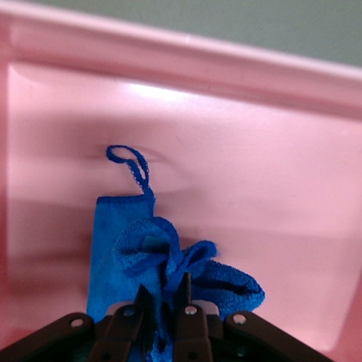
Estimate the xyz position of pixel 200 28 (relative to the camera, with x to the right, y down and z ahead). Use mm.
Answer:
(13, -101, 191)

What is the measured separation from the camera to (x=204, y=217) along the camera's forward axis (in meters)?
0.225

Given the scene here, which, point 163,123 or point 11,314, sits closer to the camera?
point 163,123

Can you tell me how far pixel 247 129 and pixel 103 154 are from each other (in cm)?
10.5

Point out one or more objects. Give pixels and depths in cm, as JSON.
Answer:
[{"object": "cloth", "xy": [131, 257], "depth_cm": 15.2}, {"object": "pink floor", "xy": [282, 196], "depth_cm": 22.5}]

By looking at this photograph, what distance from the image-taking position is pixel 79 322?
0.357 ft

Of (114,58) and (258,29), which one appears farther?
(258,29)

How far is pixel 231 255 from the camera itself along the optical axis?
236 millimetres

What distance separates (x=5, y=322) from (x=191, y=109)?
0.230m

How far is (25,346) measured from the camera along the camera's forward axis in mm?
97

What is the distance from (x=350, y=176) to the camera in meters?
0.223

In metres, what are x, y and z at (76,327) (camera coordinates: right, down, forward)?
(-0.038, 0.054, 0.106)

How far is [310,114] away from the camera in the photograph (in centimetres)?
20.9

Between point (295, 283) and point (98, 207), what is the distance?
17.6 centimetres

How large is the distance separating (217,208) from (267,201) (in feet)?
0.129

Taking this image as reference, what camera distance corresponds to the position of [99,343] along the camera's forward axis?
0.092 metres

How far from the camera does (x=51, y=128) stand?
0.667 feet

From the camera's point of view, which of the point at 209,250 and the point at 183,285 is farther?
the point at 209,250
